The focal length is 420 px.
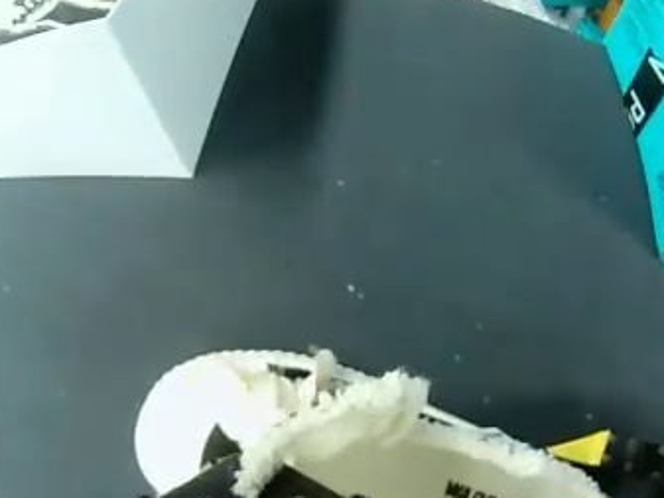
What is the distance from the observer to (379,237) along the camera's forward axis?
26.0 cm

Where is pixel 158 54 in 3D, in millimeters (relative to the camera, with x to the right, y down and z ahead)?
(-88, -112, 198)

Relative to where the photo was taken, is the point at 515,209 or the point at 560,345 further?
the point at 515,209

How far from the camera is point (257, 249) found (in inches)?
10.02

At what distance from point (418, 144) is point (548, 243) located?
114 millimetres

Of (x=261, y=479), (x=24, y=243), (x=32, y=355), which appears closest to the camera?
(x=261, y=479)

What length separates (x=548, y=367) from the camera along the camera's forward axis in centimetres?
23.1

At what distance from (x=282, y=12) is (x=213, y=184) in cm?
20.5

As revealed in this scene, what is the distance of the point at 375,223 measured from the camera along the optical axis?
0.866 ft

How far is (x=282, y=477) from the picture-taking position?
94 mm

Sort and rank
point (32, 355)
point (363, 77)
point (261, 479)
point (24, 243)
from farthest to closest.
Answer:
point (363, 77), point (24, 243), point (32, 355), point (261, 479)

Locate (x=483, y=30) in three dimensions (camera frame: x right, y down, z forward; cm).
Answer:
(15.7, -22.0, 35.5)

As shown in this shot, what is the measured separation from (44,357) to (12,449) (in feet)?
0.24

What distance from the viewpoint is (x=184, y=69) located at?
23.4 centimetres

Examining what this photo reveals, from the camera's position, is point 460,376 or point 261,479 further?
point 460,376

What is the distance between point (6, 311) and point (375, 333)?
26.0 centimetres

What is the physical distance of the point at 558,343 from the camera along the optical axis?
236 mm

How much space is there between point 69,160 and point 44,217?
51 mm

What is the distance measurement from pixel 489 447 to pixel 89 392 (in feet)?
0.77

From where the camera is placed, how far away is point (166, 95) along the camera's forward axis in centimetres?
21.8

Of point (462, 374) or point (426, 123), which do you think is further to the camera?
point (426, 123)

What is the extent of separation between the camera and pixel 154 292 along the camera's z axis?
242mm

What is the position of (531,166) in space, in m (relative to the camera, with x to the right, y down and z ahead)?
(0.152, -0.067, 0.289)
